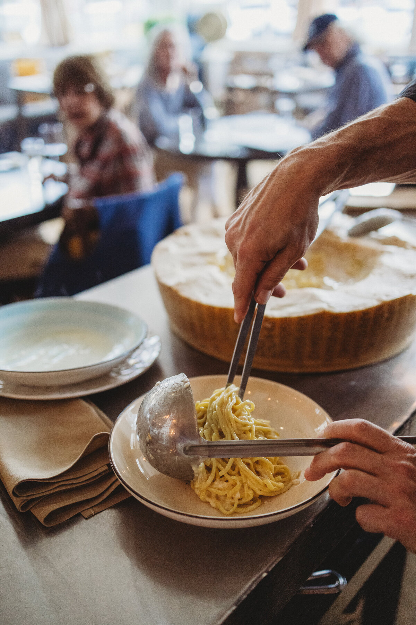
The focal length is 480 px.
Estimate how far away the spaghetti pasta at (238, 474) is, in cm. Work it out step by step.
Edges: (199, 400), (259, 505)
Actual span ≈ 17.0 cm
Span in pixels = √((259 - 199)² + (505 - 400)²) = 121 px
Distance from the camera = focal length × actual span / span in pixels = 480 × 17.0 / 121 = 67.4 cm
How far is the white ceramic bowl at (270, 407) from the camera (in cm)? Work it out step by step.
Edges: (113, 471), (336, 471)
Actual span ≈ 30.8 cm
Span in pixels = 336 - 113 = 223 px
Distance from the camera = focal length × actual span / span in pixels = 480 × 30.8 / 223 = 66.3 cm
